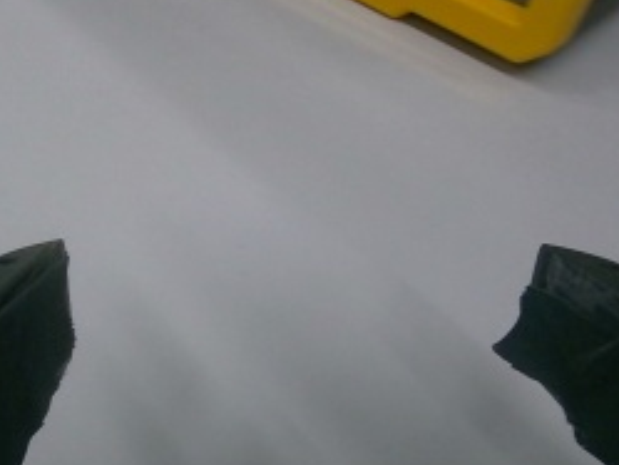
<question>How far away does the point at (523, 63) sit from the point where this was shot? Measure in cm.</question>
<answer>26.9 cm.</answer>
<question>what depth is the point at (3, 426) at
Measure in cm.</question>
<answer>It's roughly 6.7 cm from the lens.</answer>
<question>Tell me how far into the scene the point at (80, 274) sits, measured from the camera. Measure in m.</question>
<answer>Looks like 0.168 m.</answer>
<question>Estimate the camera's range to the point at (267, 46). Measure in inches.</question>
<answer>Roughly 10.2 in.</answer>
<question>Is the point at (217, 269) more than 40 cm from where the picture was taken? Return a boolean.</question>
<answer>false</answer>
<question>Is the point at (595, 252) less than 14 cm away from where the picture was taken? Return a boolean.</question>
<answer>false</answer>
